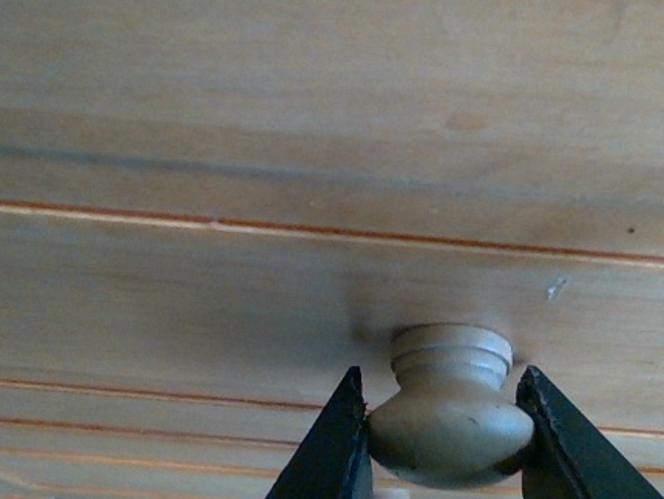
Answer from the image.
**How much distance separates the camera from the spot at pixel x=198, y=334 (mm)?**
93 mm

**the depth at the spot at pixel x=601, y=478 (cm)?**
7.0 cm

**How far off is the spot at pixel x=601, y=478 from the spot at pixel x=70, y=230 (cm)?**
6.7 cm

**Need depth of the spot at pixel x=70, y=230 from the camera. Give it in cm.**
6.9 cm

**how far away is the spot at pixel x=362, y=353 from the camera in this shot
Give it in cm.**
9.6 cm

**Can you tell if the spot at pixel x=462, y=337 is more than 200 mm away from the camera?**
No

